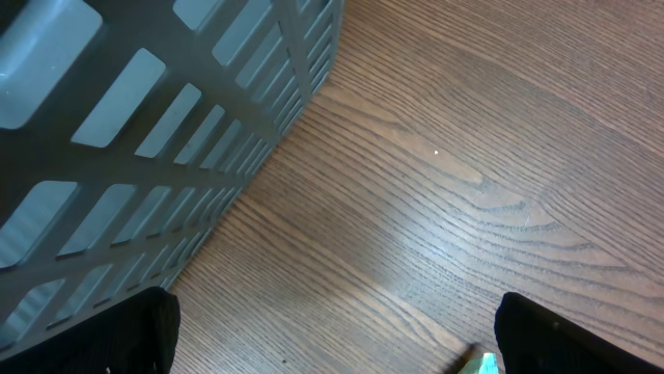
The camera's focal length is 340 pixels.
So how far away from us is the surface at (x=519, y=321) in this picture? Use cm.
8 centimeters
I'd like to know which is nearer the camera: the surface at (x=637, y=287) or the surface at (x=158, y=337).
the surface at (x=158, y=337)
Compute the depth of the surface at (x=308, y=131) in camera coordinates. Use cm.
29 centimeters
